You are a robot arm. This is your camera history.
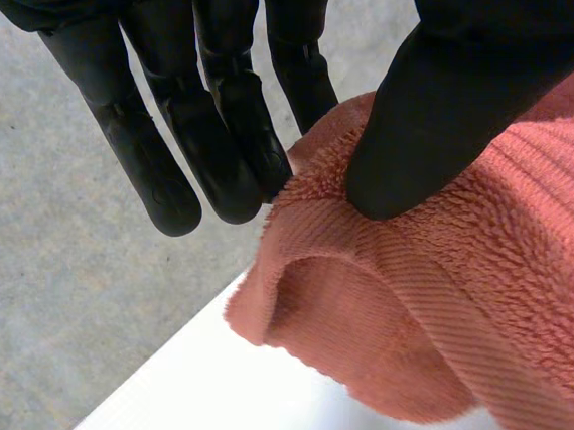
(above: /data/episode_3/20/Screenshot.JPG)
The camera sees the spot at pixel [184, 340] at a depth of 0.581 m.
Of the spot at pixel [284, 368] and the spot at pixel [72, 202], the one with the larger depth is the spot at pixel [72, 202].
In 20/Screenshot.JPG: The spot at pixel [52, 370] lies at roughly 0.556 m from the camera.
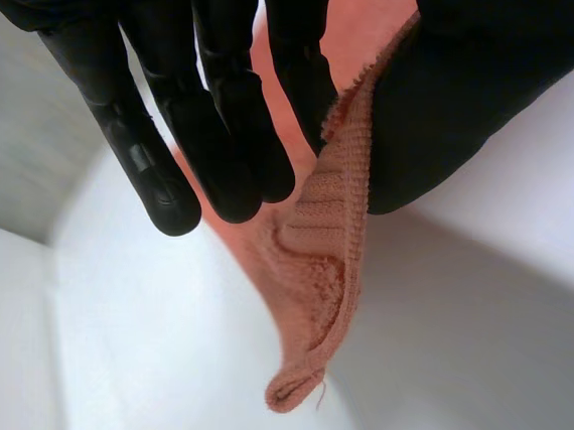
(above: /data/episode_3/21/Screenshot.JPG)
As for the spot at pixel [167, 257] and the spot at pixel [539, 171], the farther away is the spot at pixel [167, 257].
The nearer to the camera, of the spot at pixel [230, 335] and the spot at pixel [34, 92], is the spot at pixel [230, 335].
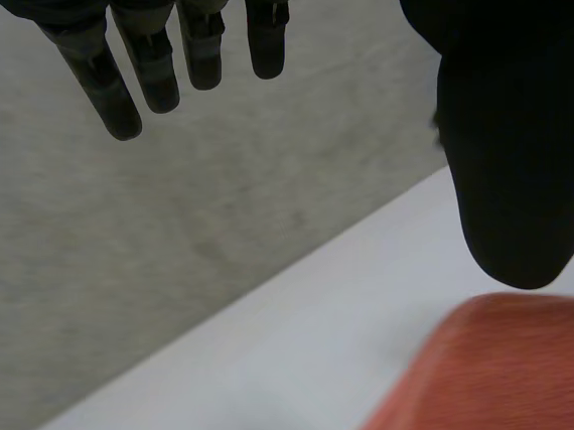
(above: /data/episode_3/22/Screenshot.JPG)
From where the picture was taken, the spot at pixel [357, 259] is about 0.623 m away.
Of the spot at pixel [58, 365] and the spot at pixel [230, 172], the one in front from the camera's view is the spot at pixel [58, 365].
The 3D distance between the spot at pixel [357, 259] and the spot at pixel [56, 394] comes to 0.488 m.
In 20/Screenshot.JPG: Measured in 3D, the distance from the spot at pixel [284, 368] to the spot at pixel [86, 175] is 0.393 m.
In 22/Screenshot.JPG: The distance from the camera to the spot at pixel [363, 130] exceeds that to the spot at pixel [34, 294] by 0.287 m.
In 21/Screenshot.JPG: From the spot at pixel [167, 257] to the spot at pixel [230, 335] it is 0.122 m.
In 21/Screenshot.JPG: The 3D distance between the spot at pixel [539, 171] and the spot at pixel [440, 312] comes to 0.078 m.
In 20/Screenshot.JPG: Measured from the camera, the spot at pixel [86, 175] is 0.560 m away.
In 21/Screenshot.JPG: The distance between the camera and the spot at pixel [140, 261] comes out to 0.381 m.
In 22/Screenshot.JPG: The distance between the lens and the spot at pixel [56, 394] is 0.553 m.
